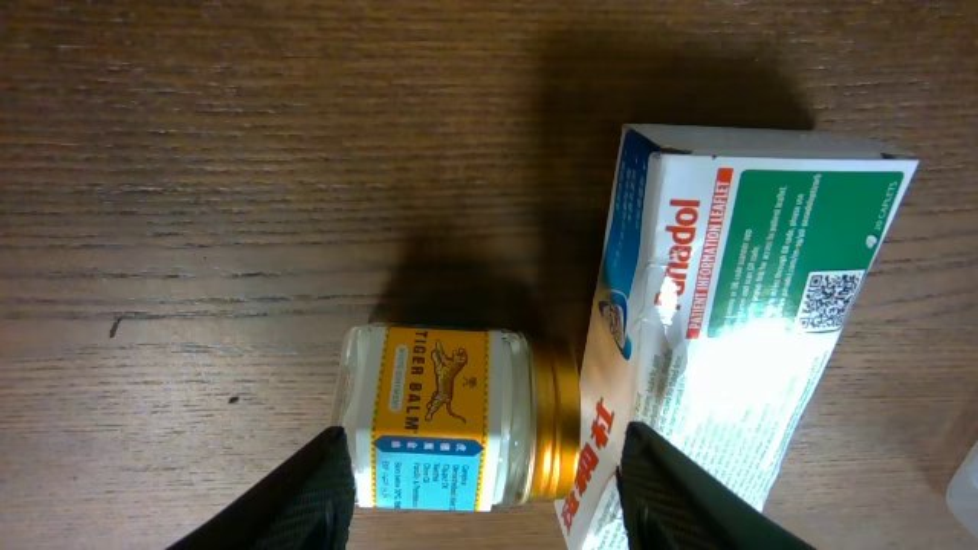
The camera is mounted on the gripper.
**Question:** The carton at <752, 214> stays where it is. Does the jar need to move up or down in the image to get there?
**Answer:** Up.

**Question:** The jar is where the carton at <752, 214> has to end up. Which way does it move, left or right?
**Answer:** Left.

